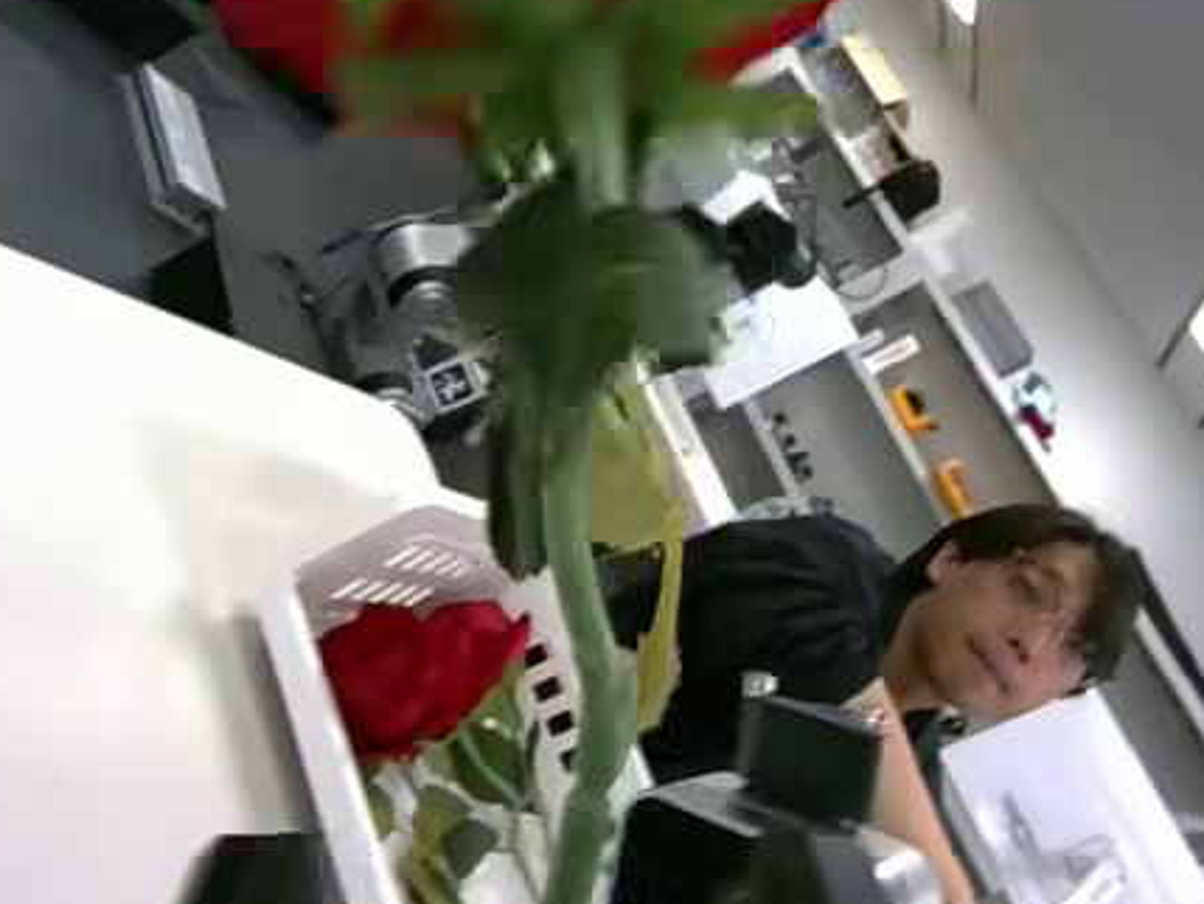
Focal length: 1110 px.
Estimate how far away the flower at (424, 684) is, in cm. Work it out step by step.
Physical size ~ 6.4 cm
Endpoints: (423, 620), (426, 740)
Apparent size = sqrt((426 - 423)**2 + (740 - 620)**2) = 120 px
Distance from the camera = focal length * physical size / apparent size = 1110 * 6.4 / 120 = 59.2 cm
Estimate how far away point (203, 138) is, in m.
2.801
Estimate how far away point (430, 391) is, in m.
2.286
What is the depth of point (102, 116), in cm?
255.4
